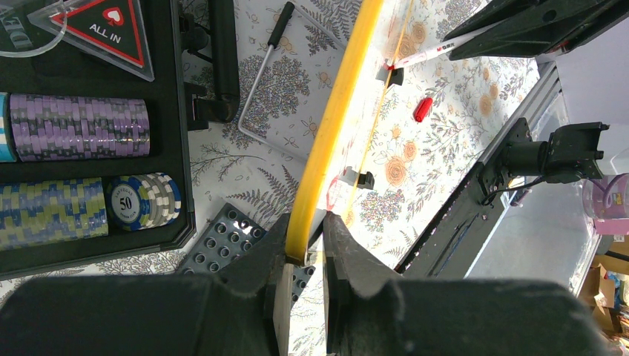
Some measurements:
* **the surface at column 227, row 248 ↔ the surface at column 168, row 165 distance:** 0.10 m
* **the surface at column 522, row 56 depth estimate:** 0.28 m
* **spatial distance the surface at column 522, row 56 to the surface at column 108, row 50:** 0.33 m
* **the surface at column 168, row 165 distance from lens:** 0.23 m
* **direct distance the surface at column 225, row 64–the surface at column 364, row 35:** 0.22 m
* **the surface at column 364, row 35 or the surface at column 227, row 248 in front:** the surface at column 364, row 35
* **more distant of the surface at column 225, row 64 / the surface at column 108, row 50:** the surface at column 225, row 64
